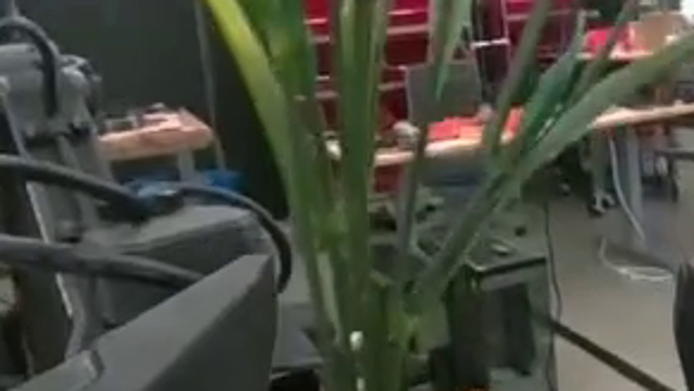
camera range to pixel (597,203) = 4.40 metres
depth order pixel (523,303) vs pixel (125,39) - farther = pixel (125,39)
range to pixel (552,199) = 4.77 metres
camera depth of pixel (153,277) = 0.26 metres
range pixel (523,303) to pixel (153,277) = 2.19 metres
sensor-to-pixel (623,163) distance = 3.73 metres
